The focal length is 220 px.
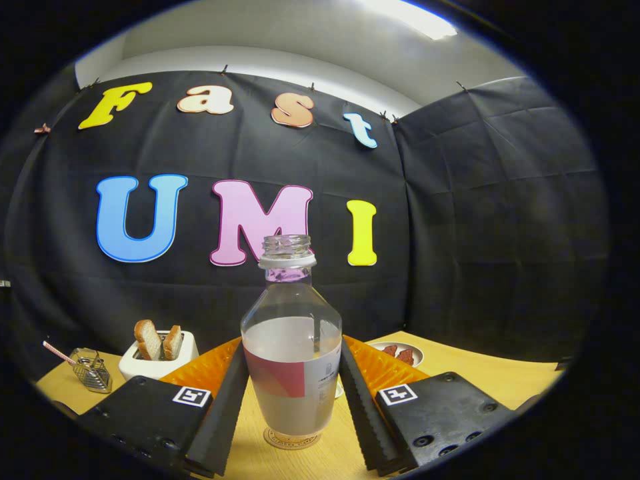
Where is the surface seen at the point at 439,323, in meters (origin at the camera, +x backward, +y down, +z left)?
(-0.898, 0.458, -0.608)

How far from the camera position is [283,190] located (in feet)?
2.359

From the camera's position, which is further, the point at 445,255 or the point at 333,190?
the point at 445,255

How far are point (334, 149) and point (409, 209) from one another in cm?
55.1

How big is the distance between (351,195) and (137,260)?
0.824 m

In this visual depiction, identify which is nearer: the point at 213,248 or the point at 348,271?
the point at 213,248

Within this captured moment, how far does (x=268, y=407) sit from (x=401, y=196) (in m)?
1.186

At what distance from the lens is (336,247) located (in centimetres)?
80.5

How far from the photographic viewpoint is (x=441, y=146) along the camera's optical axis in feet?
3.333

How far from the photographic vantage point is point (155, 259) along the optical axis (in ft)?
1.546

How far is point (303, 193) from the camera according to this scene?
29.93 inches

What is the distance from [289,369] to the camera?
0.313 feet

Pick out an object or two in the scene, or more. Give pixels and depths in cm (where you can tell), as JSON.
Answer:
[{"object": "table", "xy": [505, 377]}, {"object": "white toaster", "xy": [159, 367], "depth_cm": 19.4}, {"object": "round coaster", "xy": [291, 440]}, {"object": "metal grater", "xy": [91, 373]}, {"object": "bottle", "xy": [291, 360], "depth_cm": 9.6}]

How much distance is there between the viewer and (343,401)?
313mm

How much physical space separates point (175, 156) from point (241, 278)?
1.635 feet

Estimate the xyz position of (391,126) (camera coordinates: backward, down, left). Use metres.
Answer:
(-1.258, -0.893, -0.512)

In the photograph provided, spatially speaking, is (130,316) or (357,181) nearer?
(130,316)

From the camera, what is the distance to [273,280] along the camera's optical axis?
0.114m
